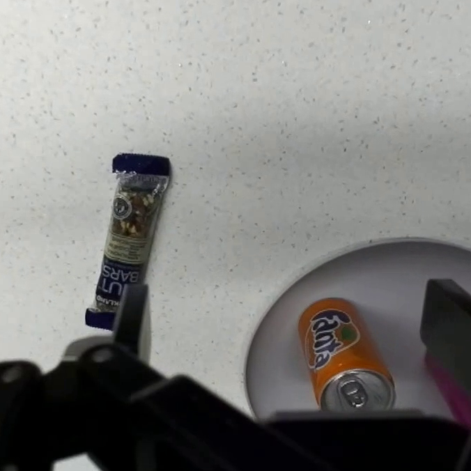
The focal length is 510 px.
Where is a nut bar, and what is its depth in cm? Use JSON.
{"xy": [141, 169], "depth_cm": 40.1}
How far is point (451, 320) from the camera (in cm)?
14.5
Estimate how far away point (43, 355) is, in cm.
48.3
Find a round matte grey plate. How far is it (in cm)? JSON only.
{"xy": [377, 276], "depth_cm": 44.0}
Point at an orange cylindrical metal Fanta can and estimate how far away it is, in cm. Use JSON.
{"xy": [352, 382], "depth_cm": 36.3}
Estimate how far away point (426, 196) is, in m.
0.412
